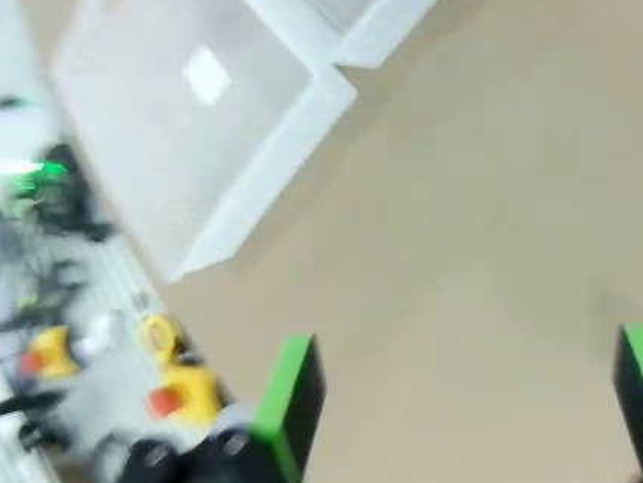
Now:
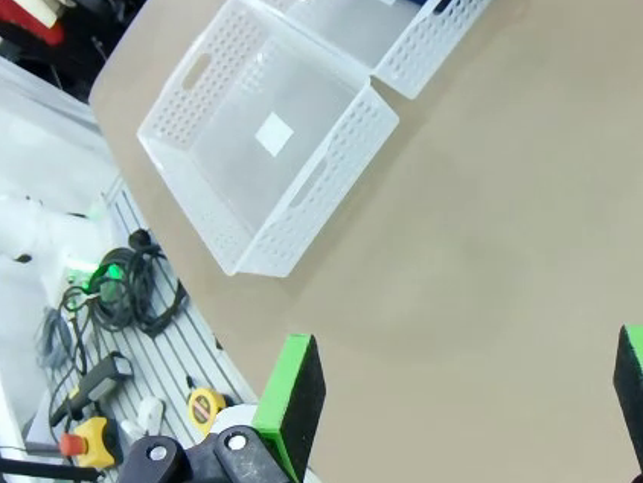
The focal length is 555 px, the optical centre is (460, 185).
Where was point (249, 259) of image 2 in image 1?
[190, 262]
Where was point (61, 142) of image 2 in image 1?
out of view
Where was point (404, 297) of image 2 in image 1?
[362, 309]
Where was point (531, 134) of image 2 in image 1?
[518, 151]
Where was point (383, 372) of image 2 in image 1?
[340, 378]
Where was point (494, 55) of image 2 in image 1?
[483, 29]
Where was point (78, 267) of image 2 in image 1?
[12, 170]
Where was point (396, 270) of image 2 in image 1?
[354, 277]
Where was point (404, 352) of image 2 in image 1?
[362, 364]
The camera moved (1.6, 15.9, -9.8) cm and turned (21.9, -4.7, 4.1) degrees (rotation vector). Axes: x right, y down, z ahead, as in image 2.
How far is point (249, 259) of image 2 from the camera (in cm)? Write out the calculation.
Match in image 1: (190, 262)
Lens distortion: too large to triangulate
Depth by eye ≈ 46.0 cm
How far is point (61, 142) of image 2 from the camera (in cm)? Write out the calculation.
Match in image 1: out of view, so can't triangulate
Depth by eye ≈ 165.5 cm
